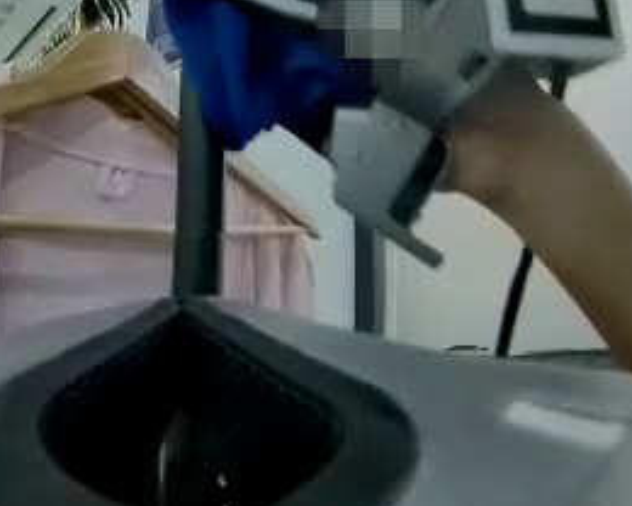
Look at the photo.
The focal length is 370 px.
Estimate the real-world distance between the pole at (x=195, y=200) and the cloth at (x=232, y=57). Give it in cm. Approx. 7.1 cm.
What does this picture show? A person's arm is by a grey device holding blue fabric, with a pink garment on a wooden hanger behind it.
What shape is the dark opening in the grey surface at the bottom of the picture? It is roughly a diamond or teardrop with rounded sides and a pointed top.
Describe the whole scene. A grey surface with a dark opening fills the bottom of the view, and a dark upright pole rises behind it. A pink garment hangs on a wooden hanger at the left, while at the upper right a bare arm is by a grey device with a black-and-white square marker, next to some bright blue fabric. The wall in the background is pale.
